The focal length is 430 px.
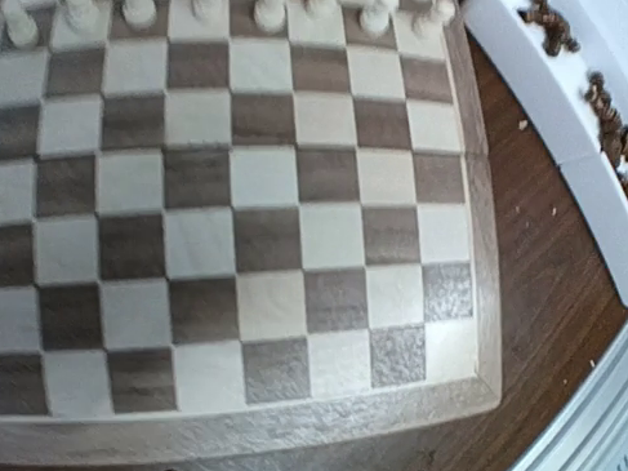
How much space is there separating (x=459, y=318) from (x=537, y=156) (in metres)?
0.141

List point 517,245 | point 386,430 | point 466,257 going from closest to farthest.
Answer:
point 386,430, point 466,257, point 517,245

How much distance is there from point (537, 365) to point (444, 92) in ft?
0.611

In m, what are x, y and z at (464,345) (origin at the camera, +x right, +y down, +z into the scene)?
(0.081, 0.057, 0.217)

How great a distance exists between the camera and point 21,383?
0.157 m

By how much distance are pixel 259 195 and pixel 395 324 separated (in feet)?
0.294

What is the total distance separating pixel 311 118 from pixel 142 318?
0.122 metres

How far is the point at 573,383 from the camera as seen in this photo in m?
0.267

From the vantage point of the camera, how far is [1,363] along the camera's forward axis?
0.155 meters

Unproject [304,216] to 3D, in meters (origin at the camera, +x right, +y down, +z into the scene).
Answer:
(-0.004, -0.009, 0.200)

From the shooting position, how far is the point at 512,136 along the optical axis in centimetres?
27.2

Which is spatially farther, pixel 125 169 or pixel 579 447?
pixel 579 447

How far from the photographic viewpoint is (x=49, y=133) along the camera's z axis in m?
0.173

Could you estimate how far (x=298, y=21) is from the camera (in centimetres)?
21.1

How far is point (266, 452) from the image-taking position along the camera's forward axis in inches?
8.12

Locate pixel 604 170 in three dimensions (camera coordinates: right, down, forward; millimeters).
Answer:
(195, -47, 247)

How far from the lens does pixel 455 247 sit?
0.725 ft

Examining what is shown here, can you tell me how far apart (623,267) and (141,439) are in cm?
33.5

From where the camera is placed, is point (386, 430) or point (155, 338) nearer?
point (155, 338)

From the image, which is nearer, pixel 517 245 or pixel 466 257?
pixel 466 257

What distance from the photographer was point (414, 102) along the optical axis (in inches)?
8.80

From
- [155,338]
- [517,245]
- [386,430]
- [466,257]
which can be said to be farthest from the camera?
[517,245]

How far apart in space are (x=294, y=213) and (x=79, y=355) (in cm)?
11.7
